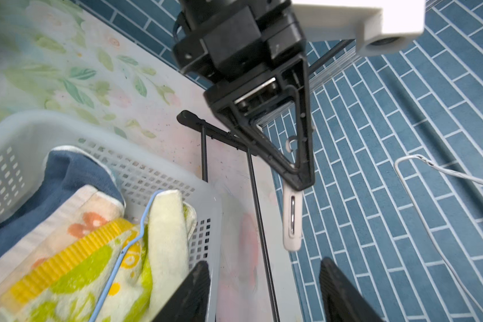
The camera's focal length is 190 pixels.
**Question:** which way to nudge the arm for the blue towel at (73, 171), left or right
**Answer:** To reach the blue towel, the hand has to go left.

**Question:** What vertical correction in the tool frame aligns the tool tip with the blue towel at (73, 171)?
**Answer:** The TCP, moving up or down in the gripper frame to center on the blue towel at (73, 171), needs to go 29 millimeters down.

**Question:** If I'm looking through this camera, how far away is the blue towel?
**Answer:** The depth of the blue towel is 229 millimeters.

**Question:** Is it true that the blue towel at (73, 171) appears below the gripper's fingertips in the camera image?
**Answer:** No.

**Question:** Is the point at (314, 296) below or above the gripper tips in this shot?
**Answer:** The point at (314, 296) appears below the gripper tips in the shot.

